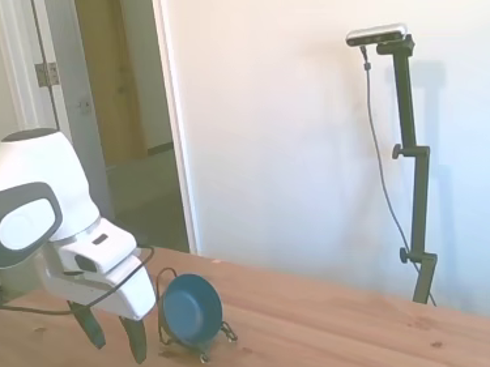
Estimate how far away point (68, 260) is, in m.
0.640
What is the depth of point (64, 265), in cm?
64.9
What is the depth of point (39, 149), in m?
0.594
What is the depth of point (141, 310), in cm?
64.6
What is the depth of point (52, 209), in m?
0.590
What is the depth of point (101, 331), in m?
0.778
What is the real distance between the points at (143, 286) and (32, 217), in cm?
16.6
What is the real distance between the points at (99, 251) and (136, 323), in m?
0.133
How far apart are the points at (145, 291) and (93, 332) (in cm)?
16.9
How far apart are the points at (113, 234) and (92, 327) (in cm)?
19.2
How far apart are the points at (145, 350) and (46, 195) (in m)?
0.283
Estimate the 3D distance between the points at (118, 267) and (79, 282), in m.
0.095
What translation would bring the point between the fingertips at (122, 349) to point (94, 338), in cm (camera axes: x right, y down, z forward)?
-4.3, -1.2, 1.0
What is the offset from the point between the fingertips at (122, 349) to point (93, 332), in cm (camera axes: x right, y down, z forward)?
-4.4, -2.3, 0.7
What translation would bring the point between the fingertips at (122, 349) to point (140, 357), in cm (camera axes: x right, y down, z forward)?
3.2, -0.1, -3.8
